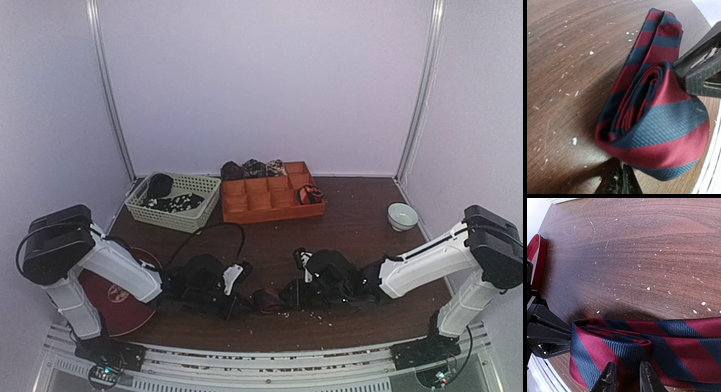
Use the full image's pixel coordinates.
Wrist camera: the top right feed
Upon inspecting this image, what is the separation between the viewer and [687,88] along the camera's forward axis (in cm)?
9.0

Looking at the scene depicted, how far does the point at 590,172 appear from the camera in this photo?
0.275 ft

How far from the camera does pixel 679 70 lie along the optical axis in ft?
0.358

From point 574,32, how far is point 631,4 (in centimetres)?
10.9

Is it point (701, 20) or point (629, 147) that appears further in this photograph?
point (701, 20)

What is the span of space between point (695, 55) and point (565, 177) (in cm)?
13.8

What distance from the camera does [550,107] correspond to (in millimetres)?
82

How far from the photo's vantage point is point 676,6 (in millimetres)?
263

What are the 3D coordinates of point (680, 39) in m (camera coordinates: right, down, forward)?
(0.090, -0.092, 0.190)

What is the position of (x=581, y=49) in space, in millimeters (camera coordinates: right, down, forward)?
(-36, -40, 106)

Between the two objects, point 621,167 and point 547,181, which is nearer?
point 547,181

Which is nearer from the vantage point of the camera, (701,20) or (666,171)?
(666,171)

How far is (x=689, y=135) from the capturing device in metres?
0.072

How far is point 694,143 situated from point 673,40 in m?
0.150

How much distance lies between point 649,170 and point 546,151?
0.217ft

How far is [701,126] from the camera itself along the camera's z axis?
3.07 inches

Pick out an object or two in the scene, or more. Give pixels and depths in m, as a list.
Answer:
- flat coil [658,109]: 0.069 m

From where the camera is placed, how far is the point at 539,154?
70 millimetres
